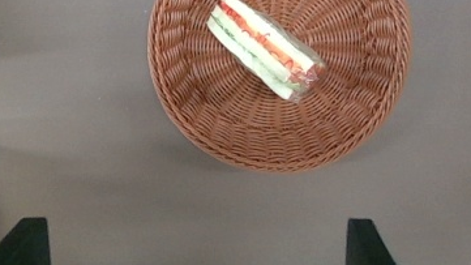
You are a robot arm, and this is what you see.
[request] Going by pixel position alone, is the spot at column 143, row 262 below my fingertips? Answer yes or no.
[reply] yes
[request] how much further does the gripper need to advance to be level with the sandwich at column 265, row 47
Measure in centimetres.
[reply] 36 cm
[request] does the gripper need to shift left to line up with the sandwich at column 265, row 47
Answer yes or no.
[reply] no
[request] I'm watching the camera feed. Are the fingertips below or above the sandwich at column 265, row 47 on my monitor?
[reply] below
